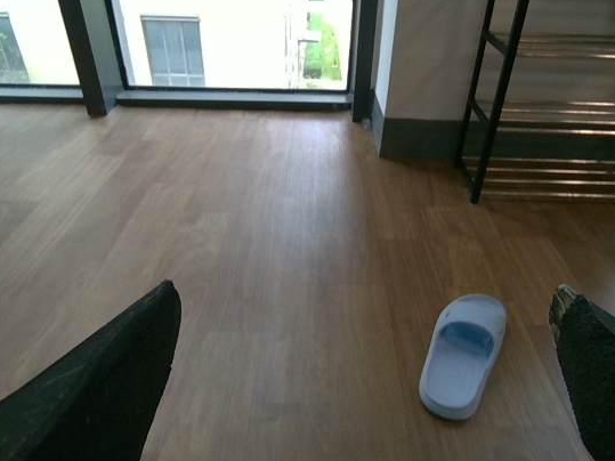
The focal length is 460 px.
Not the length, the width: how wide is the pale blue slide?
87 mm
